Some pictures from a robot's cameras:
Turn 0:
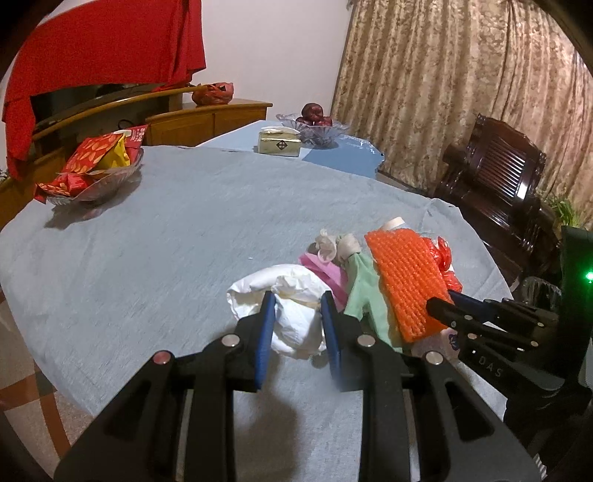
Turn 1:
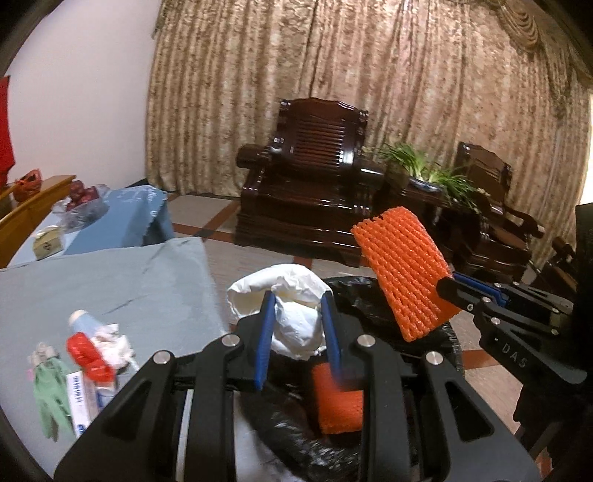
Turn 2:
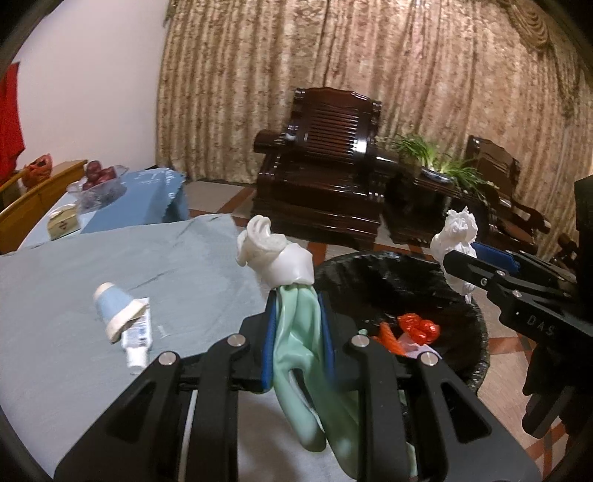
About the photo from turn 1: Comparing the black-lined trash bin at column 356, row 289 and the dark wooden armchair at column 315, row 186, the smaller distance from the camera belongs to the black-lined trash bin.
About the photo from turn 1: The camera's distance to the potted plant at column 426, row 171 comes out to 137.0 centimeters.
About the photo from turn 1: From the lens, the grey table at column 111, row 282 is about 35.5 centimeters away.
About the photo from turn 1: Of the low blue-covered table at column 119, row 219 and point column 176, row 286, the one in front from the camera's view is point column 176, row 286.
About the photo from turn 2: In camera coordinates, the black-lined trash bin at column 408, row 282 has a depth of 42.6 centimeters.
